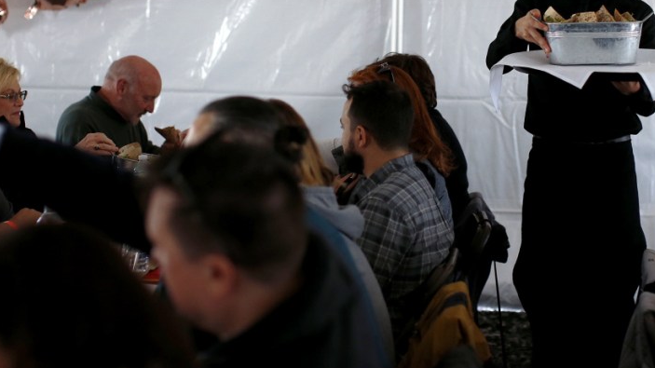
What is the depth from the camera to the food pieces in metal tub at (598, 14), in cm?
263.7
